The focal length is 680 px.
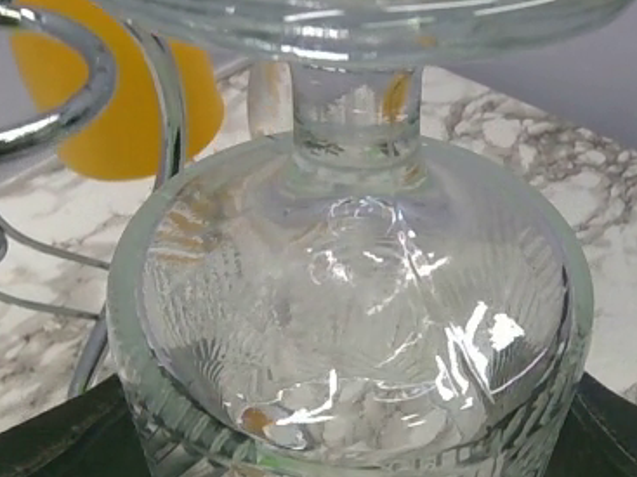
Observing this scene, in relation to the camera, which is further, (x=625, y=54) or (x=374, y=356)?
(x=625, y=54)

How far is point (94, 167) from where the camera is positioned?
34.4 centimetres

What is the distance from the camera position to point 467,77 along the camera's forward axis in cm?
79.8

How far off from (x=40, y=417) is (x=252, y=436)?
0.042 meters

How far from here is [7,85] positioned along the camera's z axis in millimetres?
574

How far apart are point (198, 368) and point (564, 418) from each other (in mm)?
58

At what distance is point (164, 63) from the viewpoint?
0.234 metres

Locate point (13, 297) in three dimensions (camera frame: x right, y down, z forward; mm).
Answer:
(-209, 41, 487)

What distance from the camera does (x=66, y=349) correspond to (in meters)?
0.467

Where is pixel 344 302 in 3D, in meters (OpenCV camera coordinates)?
(0.003, 0.008, 0.084)

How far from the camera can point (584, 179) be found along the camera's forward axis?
2.095 ft

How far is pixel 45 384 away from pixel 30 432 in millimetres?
379

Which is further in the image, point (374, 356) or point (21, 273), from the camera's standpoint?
point (21, 273)

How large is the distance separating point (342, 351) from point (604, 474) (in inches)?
1.48

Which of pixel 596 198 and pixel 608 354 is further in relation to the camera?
pixel 596 198

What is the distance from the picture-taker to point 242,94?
0.719 meters

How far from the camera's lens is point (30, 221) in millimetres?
561
